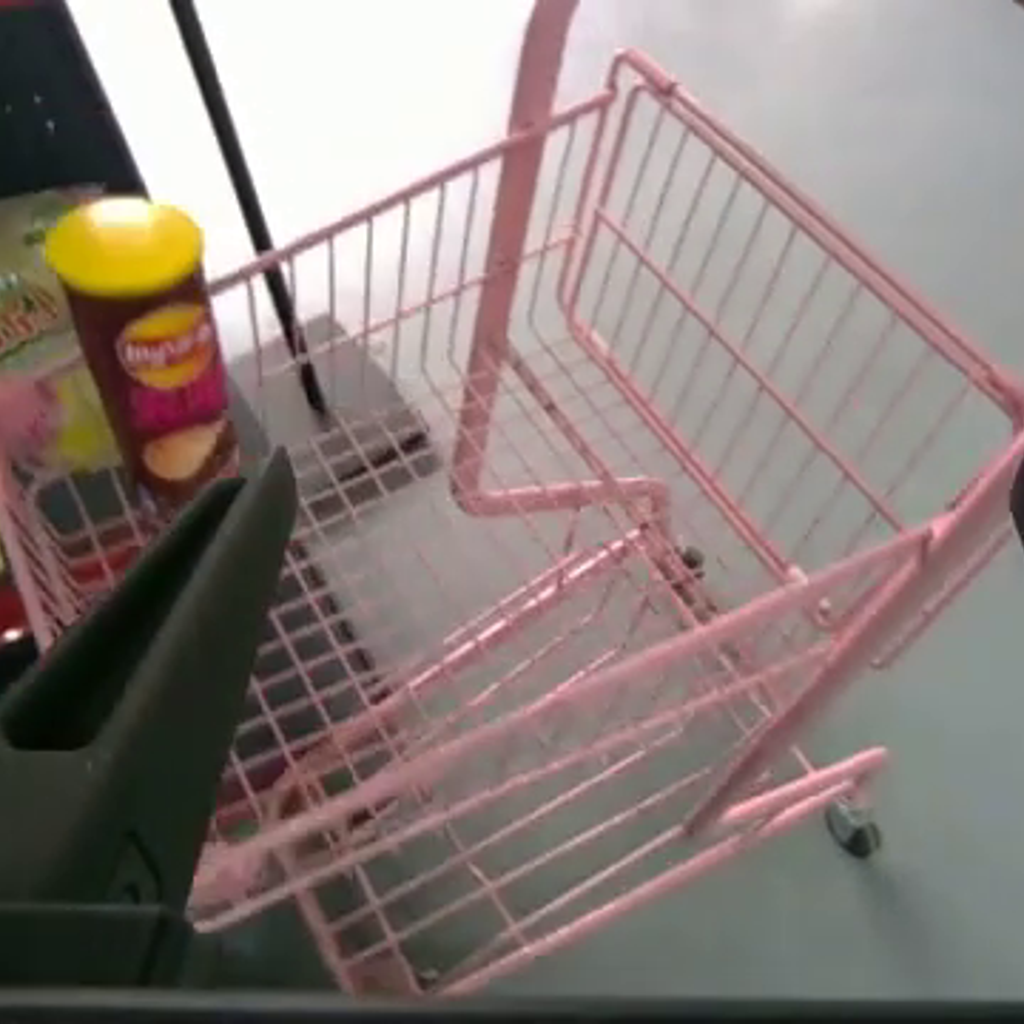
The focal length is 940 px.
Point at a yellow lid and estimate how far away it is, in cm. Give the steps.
Location: (120, 246)
Endpoints: (46, 247), (200, 247)
Span in pixels = 200 - 46 = 154 px
Actual span ≈ 6.7 cm
Depth = focal length × actual span / span in pixels = 940 × 6.7 / 154 = 40.9 cm
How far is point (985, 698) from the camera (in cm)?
122.9
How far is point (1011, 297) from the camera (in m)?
1.760
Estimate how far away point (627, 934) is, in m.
1.065
